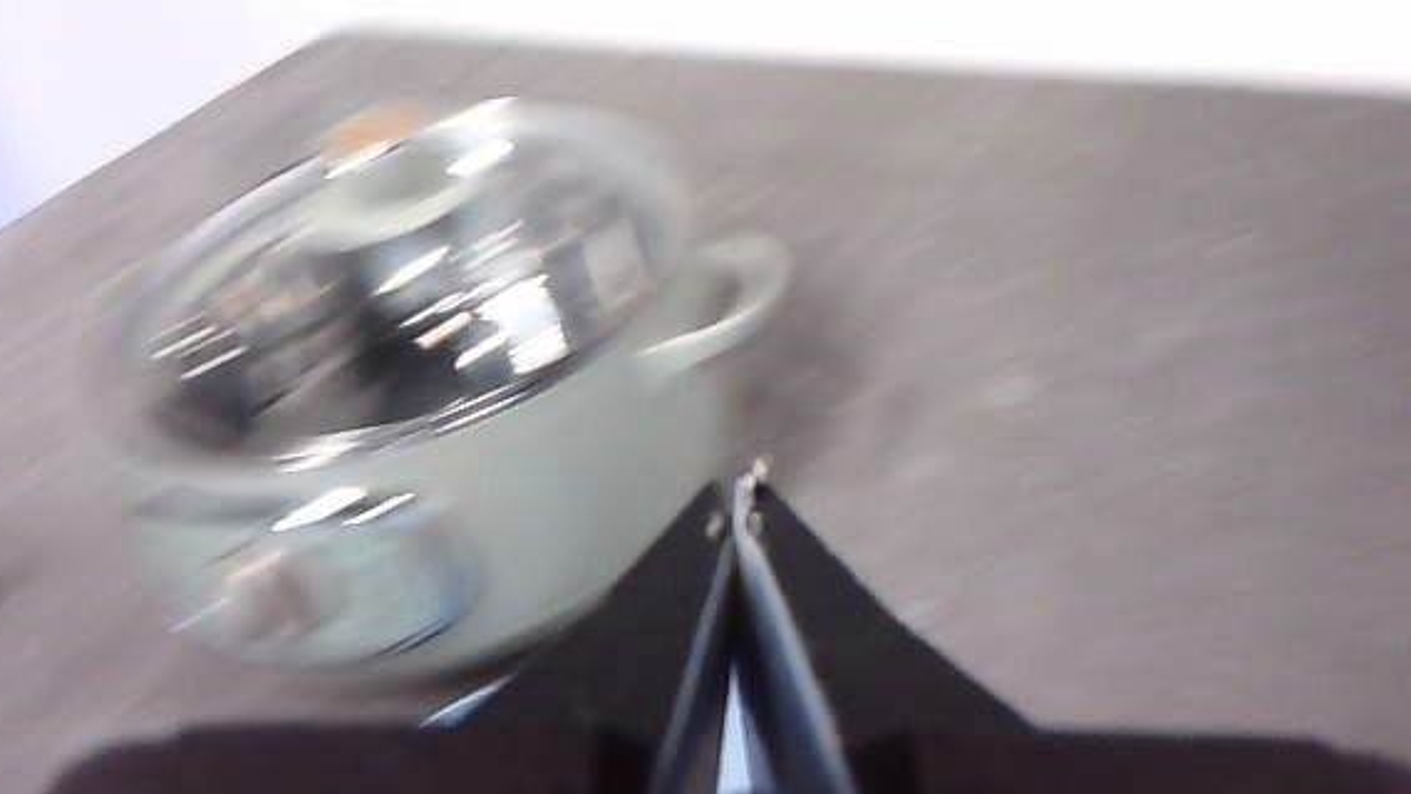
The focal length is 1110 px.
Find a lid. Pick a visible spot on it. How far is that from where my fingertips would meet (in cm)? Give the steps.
Where the fingertips would meet: at (735, 510), depth ≈ 13.4 cm
Lid: at (427, 271), depth ≈ 53.9 cm
Ahead = object depth - fingertip depth = 53.9 - 13.4 = 40.5 cm
Right of the fingertips ≈ -14.9 cm
Down from the fingertips ≈ -3.7 cm
Total distance = √(ahead² + right² + down²) = √(40.5² + (-14.9)² + (-3.7)²) = 43.3 cm
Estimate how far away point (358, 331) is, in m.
0.538
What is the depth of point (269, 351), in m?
0.508
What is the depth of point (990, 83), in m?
0.780
